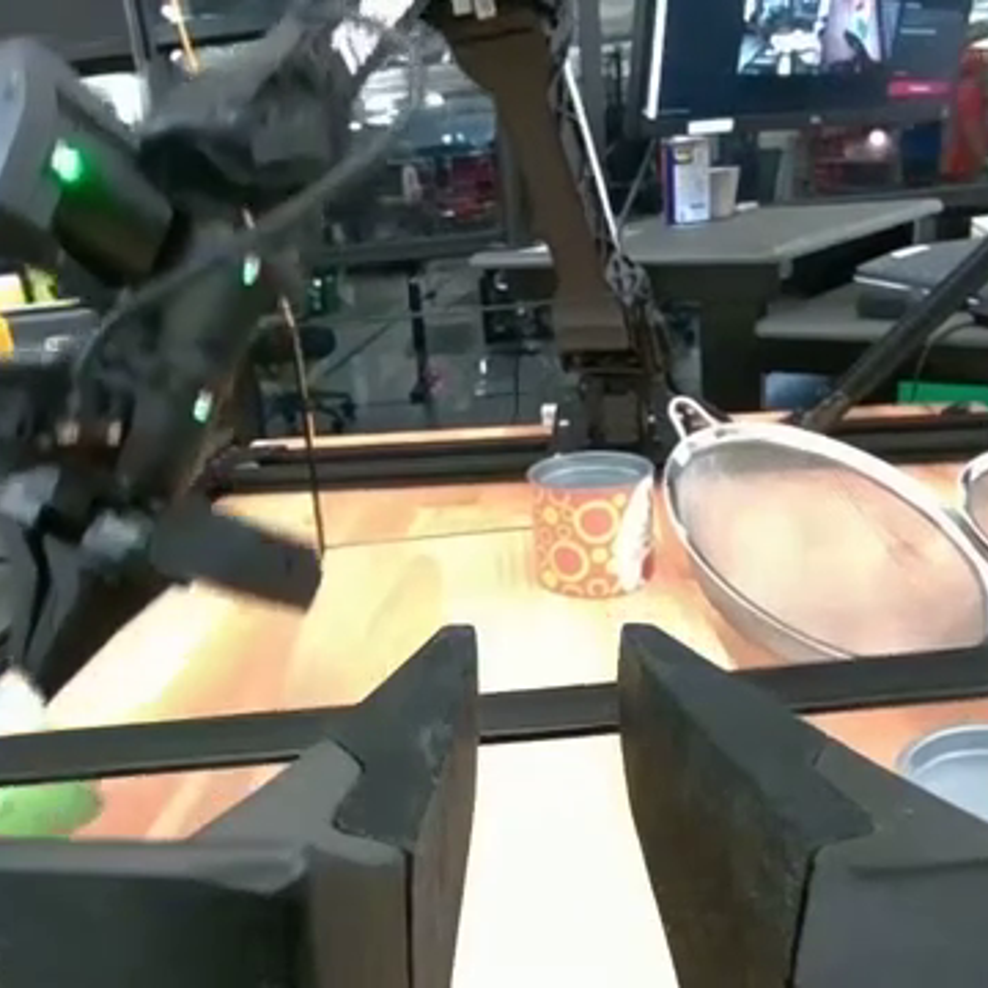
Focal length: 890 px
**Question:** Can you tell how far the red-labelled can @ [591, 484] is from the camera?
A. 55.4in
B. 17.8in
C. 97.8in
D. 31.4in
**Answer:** B

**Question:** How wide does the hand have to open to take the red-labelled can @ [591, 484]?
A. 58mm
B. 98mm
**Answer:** A

